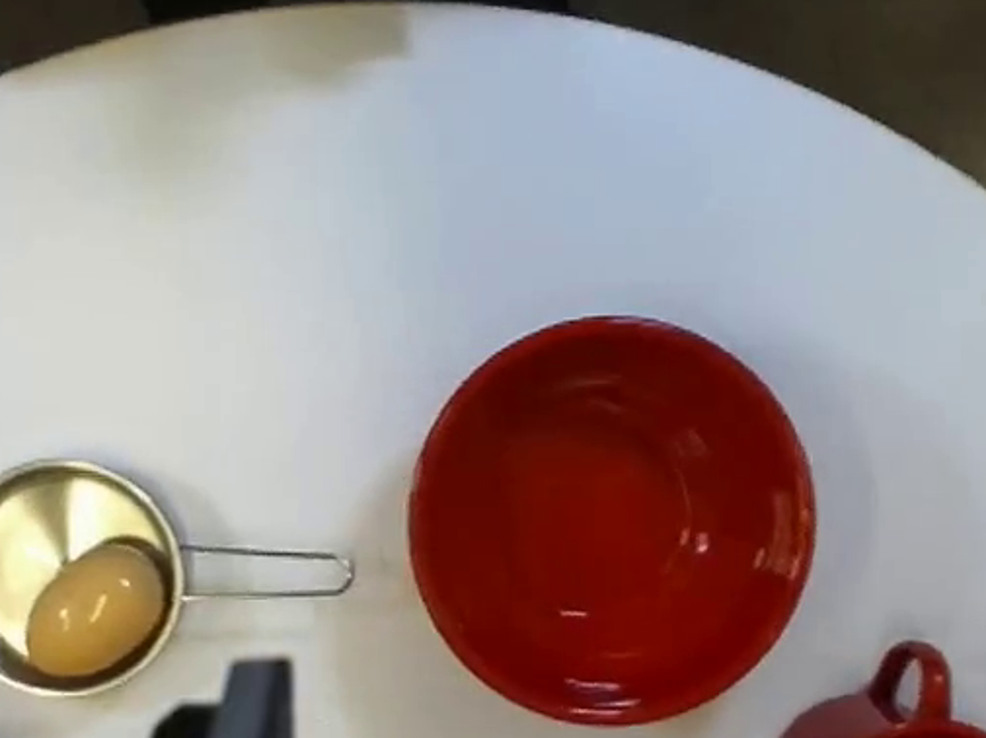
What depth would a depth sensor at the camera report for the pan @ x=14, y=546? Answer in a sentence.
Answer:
Along the camera's viewing axis, the pan @ x=14, y=546 is 610 millimetres out.
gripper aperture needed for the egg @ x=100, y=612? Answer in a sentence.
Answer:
To grasp the egg @ x=100, y=612, the gripper must open about 70 millimetres.
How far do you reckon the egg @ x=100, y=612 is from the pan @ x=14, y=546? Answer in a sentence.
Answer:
The distance from the egg @ x=100, y=612 to the pan @ x=14, y=546 is 47 millimetres.
